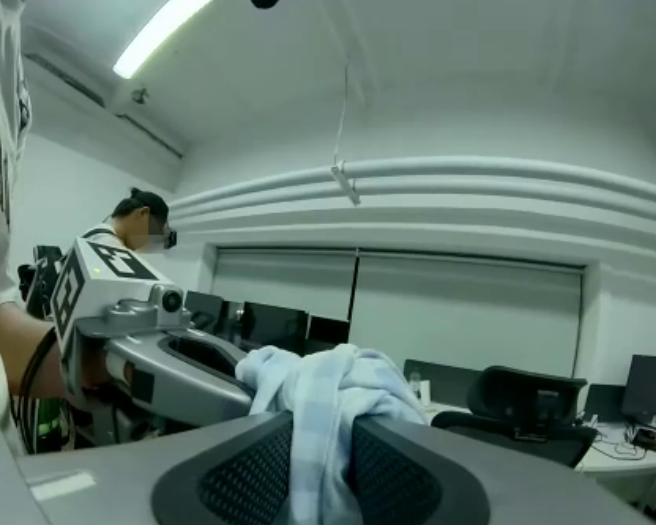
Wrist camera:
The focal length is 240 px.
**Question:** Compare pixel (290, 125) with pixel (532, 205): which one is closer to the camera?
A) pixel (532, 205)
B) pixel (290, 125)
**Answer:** A) pixel (532, 205)

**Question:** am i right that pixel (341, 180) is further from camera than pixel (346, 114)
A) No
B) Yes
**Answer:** A) No

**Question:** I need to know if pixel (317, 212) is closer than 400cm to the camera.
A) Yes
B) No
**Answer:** A) Yes

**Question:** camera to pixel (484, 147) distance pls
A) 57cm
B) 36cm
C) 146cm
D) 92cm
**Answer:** C) 146cm

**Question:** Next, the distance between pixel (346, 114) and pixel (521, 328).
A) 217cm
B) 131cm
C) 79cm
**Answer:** A) 217cm

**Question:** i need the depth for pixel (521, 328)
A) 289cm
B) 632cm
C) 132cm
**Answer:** C) 132cm

